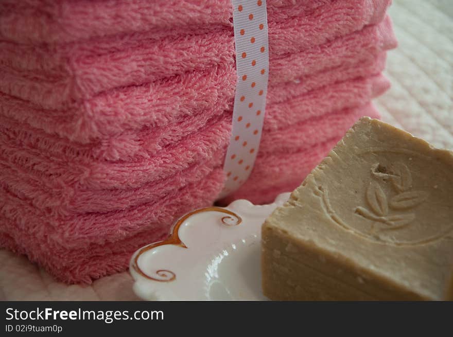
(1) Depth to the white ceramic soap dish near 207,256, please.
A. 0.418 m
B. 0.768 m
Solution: A. 0.418 m
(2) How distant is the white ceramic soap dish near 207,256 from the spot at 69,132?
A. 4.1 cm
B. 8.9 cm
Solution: B. 8.9 cm
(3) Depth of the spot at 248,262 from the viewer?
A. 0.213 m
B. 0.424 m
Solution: B. 0.424 m
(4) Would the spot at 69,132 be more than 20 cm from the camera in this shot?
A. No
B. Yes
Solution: B. Yes
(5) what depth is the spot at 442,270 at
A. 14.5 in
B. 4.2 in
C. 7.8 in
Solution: A. 14.5 in
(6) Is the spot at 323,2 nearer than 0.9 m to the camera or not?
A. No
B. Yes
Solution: B. Yes
